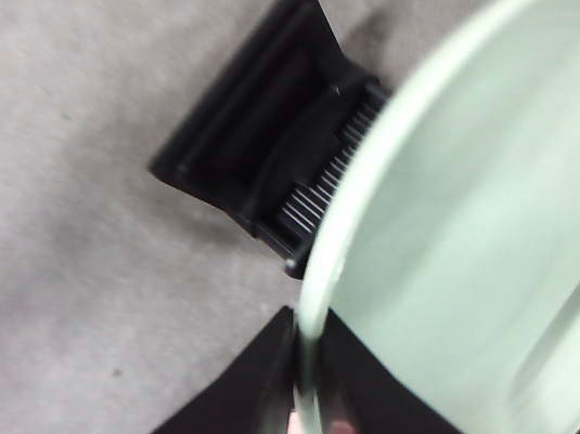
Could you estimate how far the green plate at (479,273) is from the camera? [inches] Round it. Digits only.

7

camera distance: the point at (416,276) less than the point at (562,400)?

yes

